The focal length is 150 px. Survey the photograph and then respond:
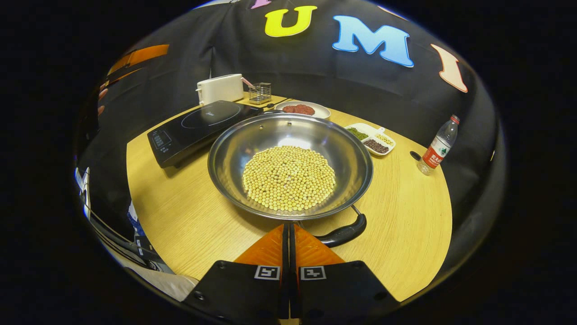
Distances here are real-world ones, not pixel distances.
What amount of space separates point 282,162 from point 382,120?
0.54 metres

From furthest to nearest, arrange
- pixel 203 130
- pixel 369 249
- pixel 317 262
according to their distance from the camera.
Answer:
pixel 203 130 > pixel 369 249 > pixel 317 262

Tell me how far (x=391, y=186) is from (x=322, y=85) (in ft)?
1.92

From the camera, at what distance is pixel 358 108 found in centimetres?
56.2

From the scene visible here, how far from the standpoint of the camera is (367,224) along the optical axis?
7.83 inches

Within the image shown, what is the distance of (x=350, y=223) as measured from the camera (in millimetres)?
202

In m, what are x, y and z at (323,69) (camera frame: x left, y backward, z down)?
(-0.157, -0.520, -0.514)

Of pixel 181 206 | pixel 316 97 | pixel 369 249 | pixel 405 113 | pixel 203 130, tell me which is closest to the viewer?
pixel 369 249

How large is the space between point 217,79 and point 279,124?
438 millimetres

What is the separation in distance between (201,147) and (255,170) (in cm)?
15.2

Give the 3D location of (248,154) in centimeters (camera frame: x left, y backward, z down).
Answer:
(8.5, -28.5, -2.7)

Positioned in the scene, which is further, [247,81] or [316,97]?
[316,97]

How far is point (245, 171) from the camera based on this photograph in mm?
260

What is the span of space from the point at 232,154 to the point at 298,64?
65.3 cm

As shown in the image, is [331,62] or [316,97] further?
[316,97]

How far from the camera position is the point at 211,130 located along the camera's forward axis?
0.995ft

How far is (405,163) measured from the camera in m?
0.34

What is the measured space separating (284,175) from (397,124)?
0.59 meters

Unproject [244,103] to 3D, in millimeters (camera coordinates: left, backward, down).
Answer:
(218, -606, -338)

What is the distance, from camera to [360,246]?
169mm

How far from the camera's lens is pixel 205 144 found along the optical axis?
293 millimetres

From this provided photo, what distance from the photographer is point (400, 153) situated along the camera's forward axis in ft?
1.24

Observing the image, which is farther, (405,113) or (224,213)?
(405,113)
